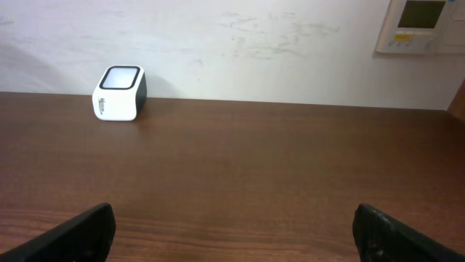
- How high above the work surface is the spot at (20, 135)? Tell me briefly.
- It's 0.000 m up.
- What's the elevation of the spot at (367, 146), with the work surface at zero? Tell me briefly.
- It's 0.000 m up.
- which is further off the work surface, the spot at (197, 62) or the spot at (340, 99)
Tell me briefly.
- The spot at (197, 62) is higher.
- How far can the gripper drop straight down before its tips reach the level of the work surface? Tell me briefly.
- The tips are 0.168 m up.
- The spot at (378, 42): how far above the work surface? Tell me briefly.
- It's 0.163 m up.
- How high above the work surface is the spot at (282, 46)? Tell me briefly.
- Its height is 0.145 m.
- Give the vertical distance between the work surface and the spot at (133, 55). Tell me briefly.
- It's 0.108 m up.
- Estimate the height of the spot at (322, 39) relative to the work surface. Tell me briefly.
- It's 0.165 m up.
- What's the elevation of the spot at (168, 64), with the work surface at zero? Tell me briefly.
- It's 0.089 m up.
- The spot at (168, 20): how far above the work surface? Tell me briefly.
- It's 0.190 m up.
